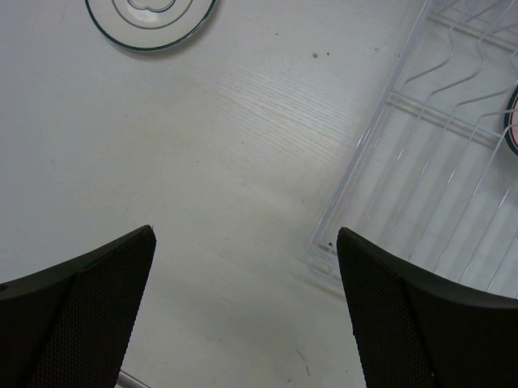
the plate @ 137,24 approach-axis distance ahead of gripper:
35.2 cm
fingertip plane to the dish rack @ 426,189:
16.6 cm
the dish rack left-right relation to gripper:
right
the plate @ 137,24 left or right of hand:
left
